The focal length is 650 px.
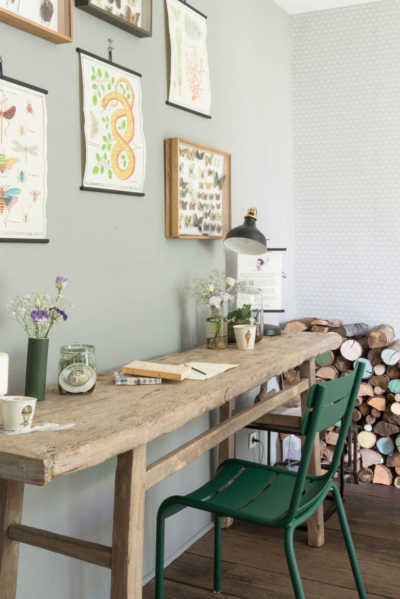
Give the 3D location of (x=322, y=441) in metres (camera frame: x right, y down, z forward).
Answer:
(0.55, 0.63, 2.94)

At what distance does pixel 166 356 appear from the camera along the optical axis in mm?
2443

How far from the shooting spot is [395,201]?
3615mm

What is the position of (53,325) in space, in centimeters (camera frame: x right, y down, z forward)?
(-44, 8, 195)

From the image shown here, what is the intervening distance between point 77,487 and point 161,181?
3.77 feet

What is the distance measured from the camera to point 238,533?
2859 mm

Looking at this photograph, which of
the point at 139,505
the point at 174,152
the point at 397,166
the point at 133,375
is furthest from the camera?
the point at 397,166

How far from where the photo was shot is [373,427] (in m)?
3.44

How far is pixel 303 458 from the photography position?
1.73m

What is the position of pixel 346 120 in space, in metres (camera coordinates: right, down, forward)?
(0.86, -1.05, 3.72)

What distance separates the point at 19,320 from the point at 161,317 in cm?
80

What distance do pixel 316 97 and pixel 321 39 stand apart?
34 centimetres

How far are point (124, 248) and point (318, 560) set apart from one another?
1.43m

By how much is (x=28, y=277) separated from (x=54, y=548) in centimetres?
72

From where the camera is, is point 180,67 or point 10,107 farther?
point 180,67

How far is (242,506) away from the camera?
1.94 meters

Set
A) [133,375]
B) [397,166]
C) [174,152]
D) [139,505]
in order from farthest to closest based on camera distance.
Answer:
1. [397,166]
2. [174,152]
3. [133,375]
4. [139,505]

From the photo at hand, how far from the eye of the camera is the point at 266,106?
11.4 feet

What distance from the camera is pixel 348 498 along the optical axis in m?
3.26

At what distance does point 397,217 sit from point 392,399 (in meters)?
1.01

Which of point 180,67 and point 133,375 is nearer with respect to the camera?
point 133,375

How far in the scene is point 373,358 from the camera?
11.3 ft

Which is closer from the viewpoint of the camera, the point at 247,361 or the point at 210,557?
the point at 247,361
